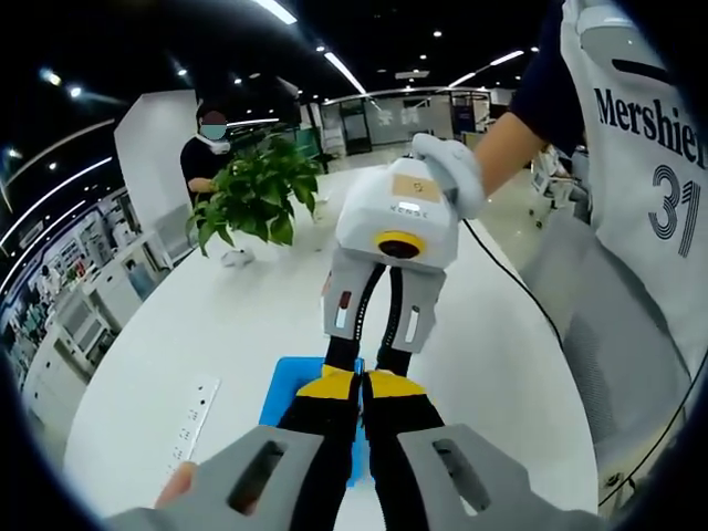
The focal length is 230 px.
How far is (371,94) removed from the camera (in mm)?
5175

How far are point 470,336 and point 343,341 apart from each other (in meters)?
0.260

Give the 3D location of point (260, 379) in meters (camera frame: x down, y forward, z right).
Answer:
(0.181, 0.327, -0.161)

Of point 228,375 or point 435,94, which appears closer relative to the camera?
point 228,375

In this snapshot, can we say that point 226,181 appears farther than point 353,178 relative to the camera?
No

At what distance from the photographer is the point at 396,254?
0.425ft

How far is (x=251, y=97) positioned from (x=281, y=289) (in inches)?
204.69

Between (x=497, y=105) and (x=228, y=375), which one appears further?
(x=497, y=105)

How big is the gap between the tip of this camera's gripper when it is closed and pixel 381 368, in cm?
4.0

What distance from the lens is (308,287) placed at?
20.48 inches

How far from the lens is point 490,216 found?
242.5cm

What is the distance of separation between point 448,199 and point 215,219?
54.3 cm

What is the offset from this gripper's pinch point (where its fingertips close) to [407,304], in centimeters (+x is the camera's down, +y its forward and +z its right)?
(-3.4, 4.4, 3.0)

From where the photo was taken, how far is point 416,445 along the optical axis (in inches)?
1.95

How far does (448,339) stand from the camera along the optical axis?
13.30 inches

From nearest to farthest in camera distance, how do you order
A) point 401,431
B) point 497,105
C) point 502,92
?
point 401,431
point 497,105
point 502,92

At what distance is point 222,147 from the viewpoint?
1124 millimetres

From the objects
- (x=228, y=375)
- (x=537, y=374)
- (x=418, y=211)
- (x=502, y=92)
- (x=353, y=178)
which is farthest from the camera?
(x=502, y=92)

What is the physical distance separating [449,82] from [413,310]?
7.018m

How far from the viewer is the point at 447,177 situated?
0.406ft

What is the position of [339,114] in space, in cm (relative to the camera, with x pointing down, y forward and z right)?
(-435.1, 559.6, -58.5)

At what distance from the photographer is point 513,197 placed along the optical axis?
2.781m

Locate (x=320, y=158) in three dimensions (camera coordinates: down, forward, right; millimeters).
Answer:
(-880, 1719, -316)

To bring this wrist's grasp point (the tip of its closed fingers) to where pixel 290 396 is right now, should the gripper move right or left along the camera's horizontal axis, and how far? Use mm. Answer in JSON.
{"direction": "left", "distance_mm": 103}

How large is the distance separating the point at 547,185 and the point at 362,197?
8.163 feet

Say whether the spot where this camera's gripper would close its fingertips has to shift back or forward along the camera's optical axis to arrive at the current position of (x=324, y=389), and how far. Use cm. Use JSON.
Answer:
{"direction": "back", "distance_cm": 2.2}

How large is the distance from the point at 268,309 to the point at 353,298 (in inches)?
14.67
